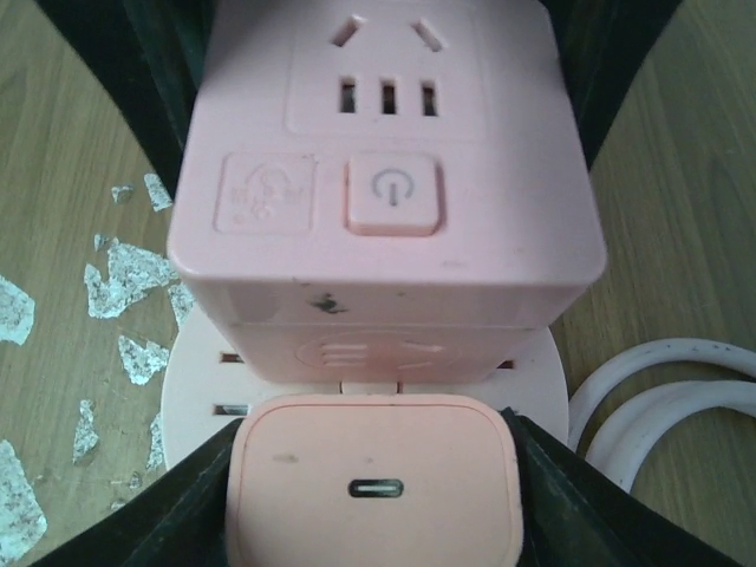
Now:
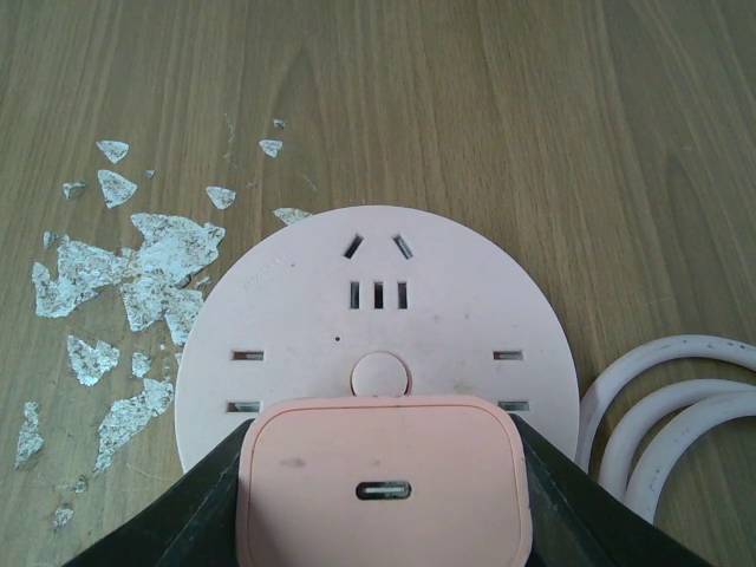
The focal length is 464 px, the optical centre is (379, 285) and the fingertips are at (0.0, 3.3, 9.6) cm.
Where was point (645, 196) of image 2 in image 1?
[688, 201]
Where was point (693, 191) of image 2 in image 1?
[737, 195]
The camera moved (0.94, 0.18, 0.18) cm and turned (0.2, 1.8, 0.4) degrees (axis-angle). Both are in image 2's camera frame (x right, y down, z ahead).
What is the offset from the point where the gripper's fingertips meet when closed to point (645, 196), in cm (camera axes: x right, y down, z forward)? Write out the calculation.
Match in image 1: (688, 201)
Lens distortion: small
With the camera's turn undone = (688, 201) rotated by (-0.2, -1.8, -0.4) degrees = (667, 202)
Shift in x = 667 − 645 = 22 px
Pixels from centre = 667 − 379 = 288 px
Depth = (focal length × move right − pixels from centre × move ahead) / shift = (464 × 0.94 − 288 × 0.18) / 22 = (436.16 − 51.84) / 22 = 384.32 / 22 = 17.5 cm
Right of the camera = (x − centre x) × depth / focal length = (645 − 379) × 17.5 / 464 = 10.0 cm
Down from the camera = (y − centre y) × depth / focal length = (196 − 285) × 17.5 / 464 = -3.4 cm
Offset = (right, down, depth) − fingertips = (10.0, -3.4, 17.5) − (0.0, 3.3, 9.6) = (10.0, -6.7, 7.9) cm
Between the fingers? no
